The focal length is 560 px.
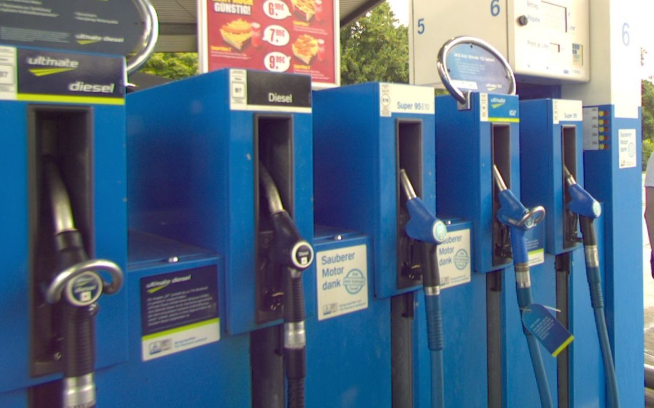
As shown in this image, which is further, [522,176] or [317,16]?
[522,176]

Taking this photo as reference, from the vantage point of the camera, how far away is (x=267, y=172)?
1853 millimetres

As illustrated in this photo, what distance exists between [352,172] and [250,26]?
0.96 metres

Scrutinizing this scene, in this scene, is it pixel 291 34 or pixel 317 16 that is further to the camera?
pixel 317 16

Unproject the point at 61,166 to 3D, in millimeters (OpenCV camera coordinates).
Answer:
(-606, -87, 1352)

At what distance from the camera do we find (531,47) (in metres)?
1.67

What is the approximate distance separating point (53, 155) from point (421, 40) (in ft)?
4.37

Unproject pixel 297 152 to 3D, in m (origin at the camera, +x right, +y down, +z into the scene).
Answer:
(-1.66, -2.90, 32.72)

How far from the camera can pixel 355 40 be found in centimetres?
161

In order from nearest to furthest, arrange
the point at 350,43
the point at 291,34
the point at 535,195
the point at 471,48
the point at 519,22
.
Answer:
the point at 291,34
the point at 350,43
the point at 471,48
the point at 519,22
the point at 535,195

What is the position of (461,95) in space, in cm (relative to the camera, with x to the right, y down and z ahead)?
(40, -31, 162)

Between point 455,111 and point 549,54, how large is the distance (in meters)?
0.36

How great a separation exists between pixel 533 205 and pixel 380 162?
13.3 meters

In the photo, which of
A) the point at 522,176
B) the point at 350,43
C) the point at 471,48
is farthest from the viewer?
the point at 522,176

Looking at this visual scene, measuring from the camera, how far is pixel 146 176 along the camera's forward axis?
88.5 inches

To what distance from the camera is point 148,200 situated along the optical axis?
2.40 meters

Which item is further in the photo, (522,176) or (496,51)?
(522,176)

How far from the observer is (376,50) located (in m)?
1.58

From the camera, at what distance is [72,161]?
131 cm

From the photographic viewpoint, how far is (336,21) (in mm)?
1543

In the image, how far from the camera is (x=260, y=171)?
74.3 inches

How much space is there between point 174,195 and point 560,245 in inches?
300

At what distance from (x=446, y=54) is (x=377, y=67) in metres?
0.21
